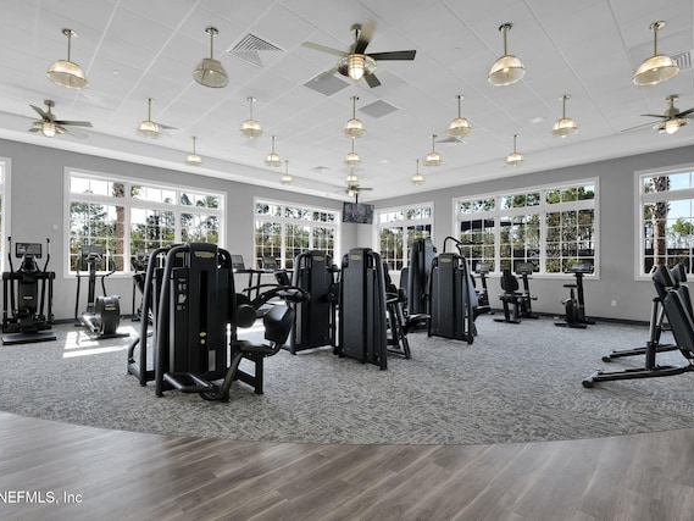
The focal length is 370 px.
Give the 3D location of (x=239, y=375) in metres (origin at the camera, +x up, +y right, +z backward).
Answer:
(-1.11, -1.04, -3.50)

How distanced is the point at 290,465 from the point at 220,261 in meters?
2.22

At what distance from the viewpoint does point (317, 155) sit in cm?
920

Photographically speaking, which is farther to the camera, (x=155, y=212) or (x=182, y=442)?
(x=155, y=212)

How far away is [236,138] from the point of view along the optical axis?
7964 millimetres

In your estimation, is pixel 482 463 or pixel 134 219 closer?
pixel 482 463

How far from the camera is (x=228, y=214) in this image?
10206 mm

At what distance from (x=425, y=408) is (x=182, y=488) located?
6.37ft

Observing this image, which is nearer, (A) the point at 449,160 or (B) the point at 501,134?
(B) the point at 501,134

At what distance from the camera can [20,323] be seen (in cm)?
578

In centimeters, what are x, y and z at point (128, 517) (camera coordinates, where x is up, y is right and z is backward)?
(-118, -100, -165)

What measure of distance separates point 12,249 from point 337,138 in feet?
22.3

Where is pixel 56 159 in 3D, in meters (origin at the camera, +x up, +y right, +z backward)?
(2.11, -6.08, -7.50)

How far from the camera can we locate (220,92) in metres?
5.88

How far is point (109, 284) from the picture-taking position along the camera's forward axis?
8175 millimetres

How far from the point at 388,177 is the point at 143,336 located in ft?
30.1

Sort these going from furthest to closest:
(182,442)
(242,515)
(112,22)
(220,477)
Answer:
(112,22)
(182,442)
(220,477)
(242,515)

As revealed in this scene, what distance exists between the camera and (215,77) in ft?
14.2

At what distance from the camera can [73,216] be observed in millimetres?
7817

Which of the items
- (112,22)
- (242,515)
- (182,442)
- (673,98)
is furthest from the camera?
(673,98)

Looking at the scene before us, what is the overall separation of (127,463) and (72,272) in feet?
24.1

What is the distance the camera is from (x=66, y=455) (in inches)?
86.4

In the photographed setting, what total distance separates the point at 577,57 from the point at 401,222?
8.28 metres
